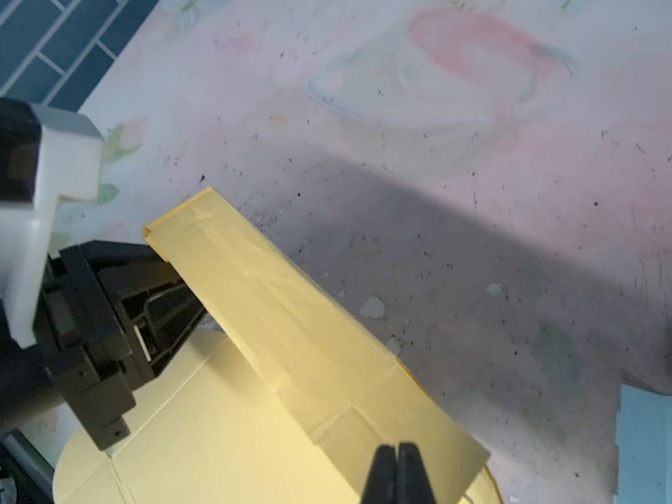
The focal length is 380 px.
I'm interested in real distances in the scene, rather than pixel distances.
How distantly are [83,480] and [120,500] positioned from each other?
0.033m

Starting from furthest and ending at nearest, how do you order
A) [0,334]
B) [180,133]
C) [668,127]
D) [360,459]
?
[180,133] > [668,127] > [0,334] > [360,459]

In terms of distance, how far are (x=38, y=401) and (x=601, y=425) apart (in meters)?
0.323

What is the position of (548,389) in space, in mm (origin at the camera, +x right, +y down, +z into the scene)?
(155, 93, 260)

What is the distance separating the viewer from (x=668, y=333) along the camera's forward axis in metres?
0.242

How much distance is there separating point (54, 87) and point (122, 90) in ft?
0.364

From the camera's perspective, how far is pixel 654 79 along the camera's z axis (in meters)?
0.298

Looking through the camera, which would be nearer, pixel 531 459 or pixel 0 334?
pixel 0 334

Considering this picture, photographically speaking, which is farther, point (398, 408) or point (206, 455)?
point (206, 455)

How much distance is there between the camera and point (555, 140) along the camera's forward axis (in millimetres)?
314

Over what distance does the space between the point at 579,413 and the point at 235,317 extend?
23.9 cm

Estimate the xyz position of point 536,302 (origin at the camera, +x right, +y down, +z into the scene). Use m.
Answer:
(0.157, 0.037, 0.281)

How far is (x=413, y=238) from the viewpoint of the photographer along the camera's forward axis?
1.097ft

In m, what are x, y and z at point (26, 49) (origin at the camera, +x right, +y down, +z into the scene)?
(-0.383, -0.241, 0.550)

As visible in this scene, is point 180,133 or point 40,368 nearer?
point 40,368

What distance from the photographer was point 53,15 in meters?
0.557

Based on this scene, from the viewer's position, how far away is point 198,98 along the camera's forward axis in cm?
49.3

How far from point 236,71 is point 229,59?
25mm

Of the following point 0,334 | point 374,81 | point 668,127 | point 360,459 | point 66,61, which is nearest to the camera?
point 360,459

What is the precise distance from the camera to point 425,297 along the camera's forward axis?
1.030 ft

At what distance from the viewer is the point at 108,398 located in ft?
0.640

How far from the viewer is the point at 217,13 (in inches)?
21.15

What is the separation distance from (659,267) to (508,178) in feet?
0.426
